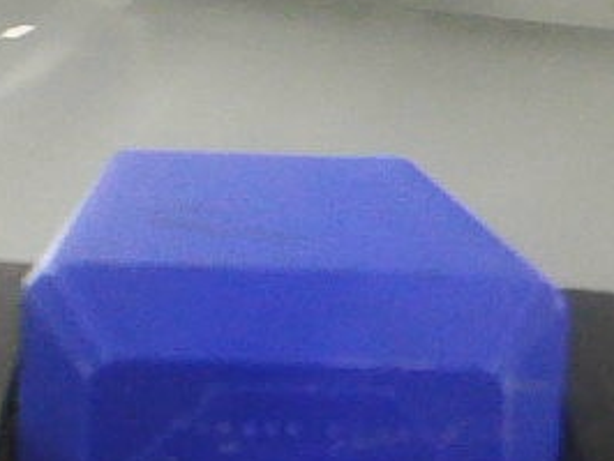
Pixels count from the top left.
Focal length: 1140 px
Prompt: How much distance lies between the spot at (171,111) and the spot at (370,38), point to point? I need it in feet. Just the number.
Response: 1.4

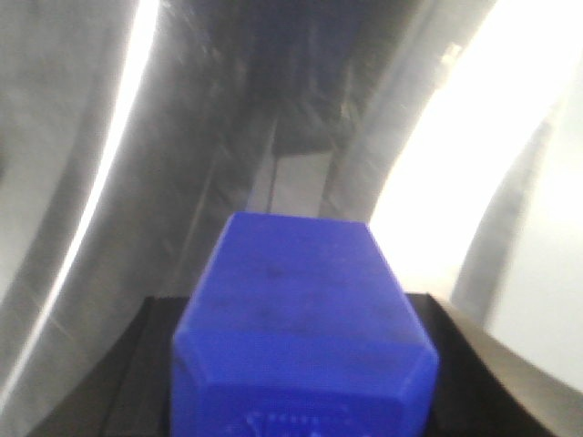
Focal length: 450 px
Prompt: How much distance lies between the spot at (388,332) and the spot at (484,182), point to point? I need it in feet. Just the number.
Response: 0.6

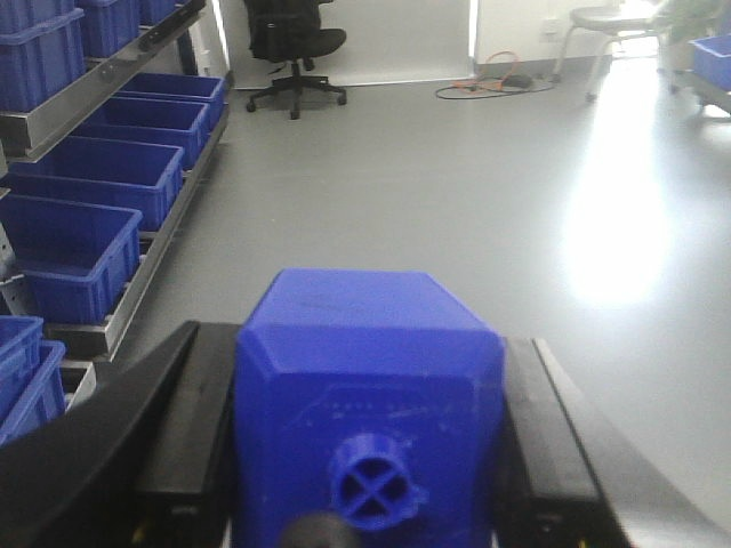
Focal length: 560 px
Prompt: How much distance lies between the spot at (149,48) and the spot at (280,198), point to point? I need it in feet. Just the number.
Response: 2.7

